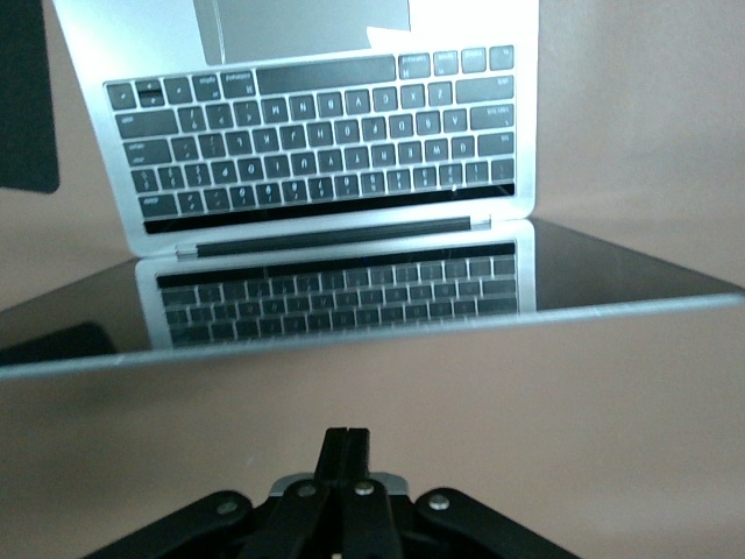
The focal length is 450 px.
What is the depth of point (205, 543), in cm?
10.0
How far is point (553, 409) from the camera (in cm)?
40.5
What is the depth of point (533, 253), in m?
0.265
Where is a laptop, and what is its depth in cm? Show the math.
Location: (317, 160)
Edge pixels: (108, 173), (534, 173)
Size in pixels = 534 − 108 = 426 px
Actual size ≈ 30.3 cm
Distance = focal length × actual size / size in pixels = 450 × 30.3 / 426 = 32.0 cm
